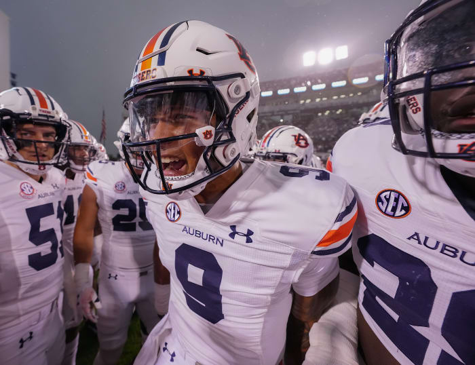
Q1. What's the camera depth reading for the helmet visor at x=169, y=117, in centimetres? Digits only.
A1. 53.8

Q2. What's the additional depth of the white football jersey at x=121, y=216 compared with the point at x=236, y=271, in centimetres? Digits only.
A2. 60.3

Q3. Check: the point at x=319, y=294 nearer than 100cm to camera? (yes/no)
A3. yes

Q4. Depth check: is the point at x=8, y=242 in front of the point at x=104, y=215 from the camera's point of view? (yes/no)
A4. yes

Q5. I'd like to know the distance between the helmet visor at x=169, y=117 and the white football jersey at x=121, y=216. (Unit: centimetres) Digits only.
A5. 77.2

